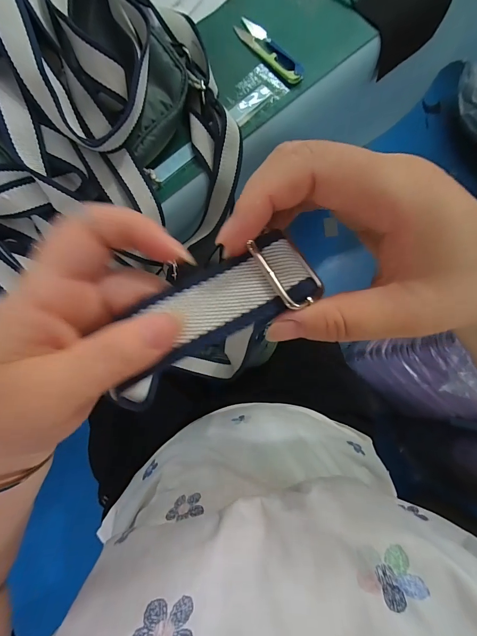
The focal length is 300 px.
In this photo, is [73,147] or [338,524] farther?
[73,147]

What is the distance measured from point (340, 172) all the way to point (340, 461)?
34.2cm

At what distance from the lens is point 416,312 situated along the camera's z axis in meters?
0.120

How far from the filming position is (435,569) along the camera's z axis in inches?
6.89

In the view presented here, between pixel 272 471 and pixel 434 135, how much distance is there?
1519 millimetres

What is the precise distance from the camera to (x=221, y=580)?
19.9cm

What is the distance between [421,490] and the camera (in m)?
0.959

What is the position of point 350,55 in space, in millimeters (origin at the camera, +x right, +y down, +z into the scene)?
(142, -333, 384)

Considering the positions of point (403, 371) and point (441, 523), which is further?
point (403, 371)

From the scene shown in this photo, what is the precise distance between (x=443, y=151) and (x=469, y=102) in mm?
212

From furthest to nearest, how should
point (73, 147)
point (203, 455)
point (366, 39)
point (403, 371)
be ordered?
point (403, 371) → point (366, 39) → point (203, 455) → point (73, 147)

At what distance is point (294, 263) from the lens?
5.21 inches

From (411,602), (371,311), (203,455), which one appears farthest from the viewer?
(203,455)

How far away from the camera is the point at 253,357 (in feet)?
1.427

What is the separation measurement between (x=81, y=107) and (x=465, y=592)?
1.555ft

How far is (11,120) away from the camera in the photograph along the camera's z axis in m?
0.276

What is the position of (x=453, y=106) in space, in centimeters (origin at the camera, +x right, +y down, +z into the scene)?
(83.4, -81.9, 117.3)

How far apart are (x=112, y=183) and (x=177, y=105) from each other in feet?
0.386

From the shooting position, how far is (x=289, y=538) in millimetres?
216

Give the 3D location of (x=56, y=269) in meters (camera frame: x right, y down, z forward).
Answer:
(-0.072, -0.019, 0.120)

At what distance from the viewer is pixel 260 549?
8.39 inches

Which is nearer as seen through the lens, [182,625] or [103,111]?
[182,625]

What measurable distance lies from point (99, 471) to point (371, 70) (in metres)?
0.715
